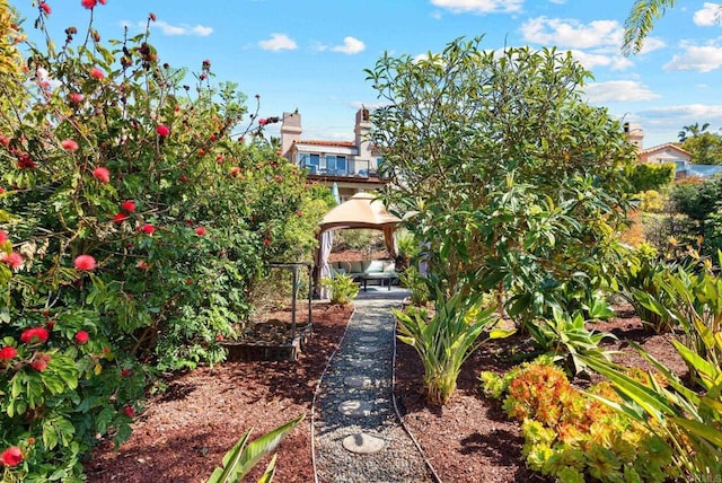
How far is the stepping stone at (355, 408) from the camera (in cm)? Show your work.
Opposite edges: (338, 408), (372, 408)
True size ~ 33.4 cm
Size in pixels = 372 - 338 = 34 px
Focal length ~ 420 px
Distance from the camera = focal length * true size / size in pixels = 420 * 33.4 / 34 = 412.6 cm
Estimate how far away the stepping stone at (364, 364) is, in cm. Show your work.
Opposite edges: (349, 363), (374, 362)
True size ~ 32.8 cm
Size in pixels = sqrt((374 - 349)**2 + (363 - 362)**2) = 25 px
Distance from the camera = focal length * true size / size in pixels = 420 * 32.8 / 25 = 551.0 cm
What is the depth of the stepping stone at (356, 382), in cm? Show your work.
Opposite edges: (344, 380), (372, 384)
True size ~ 32.2 cm
Size in pixels = sqrt((372 - 344)**2 + (384 - 380)**2) = 28 px
Distance from the camera = focal length * true size / size in pixels = 420 * 32.2 / 28 = 483.0 cm
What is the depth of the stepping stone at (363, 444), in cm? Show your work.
Opposite edges: (342, 443), (385, 443)
True size ~ 35.3 cm
Size in pixels = 385 - 342 = 43 px
Distance from the camera = focal length * true size / size in pixels = 420 * 35.3 / 43 = 344.8 cm
